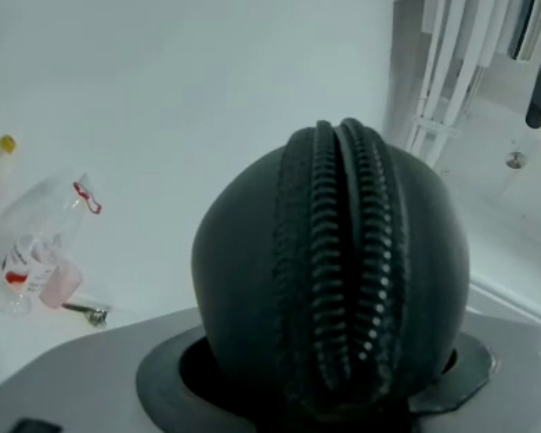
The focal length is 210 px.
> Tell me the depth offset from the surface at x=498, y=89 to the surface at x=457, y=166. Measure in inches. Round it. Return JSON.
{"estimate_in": 39}
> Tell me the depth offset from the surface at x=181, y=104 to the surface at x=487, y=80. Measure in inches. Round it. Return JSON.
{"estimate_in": 20}
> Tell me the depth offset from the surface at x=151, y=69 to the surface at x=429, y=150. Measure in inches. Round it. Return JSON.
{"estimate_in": 47}
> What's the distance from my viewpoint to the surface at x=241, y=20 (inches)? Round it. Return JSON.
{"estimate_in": 16}
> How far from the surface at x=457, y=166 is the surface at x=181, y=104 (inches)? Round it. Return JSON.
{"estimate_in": 115}
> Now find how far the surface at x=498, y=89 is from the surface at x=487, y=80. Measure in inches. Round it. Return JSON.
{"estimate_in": 5}
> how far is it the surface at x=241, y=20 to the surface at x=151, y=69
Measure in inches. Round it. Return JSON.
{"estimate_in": 10}
